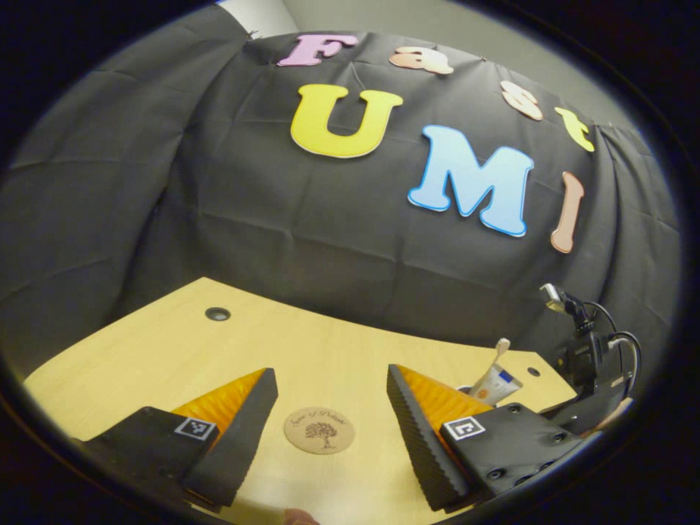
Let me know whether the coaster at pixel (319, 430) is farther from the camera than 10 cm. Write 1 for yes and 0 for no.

1

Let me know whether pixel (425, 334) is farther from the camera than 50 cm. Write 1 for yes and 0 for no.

1

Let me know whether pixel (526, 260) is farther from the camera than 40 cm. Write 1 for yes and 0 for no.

1

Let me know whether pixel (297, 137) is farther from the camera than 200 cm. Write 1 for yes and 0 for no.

0

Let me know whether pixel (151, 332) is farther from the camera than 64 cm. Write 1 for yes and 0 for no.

0

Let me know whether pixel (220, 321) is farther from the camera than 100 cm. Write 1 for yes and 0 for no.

0

